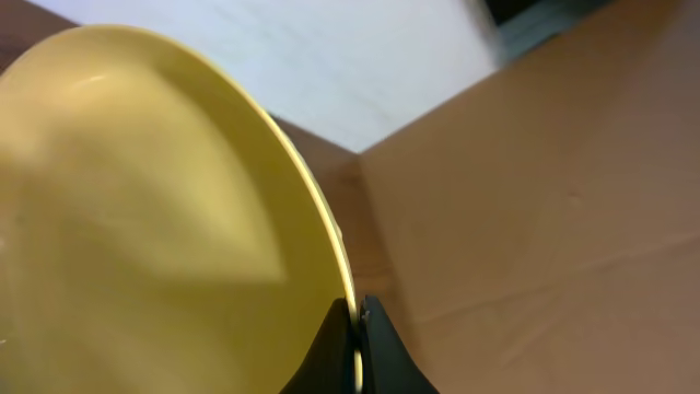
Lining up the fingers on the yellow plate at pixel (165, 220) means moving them 0.066 m left and 0.010 m up.
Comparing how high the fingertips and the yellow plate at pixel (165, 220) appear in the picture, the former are lower.
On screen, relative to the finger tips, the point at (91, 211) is higher.
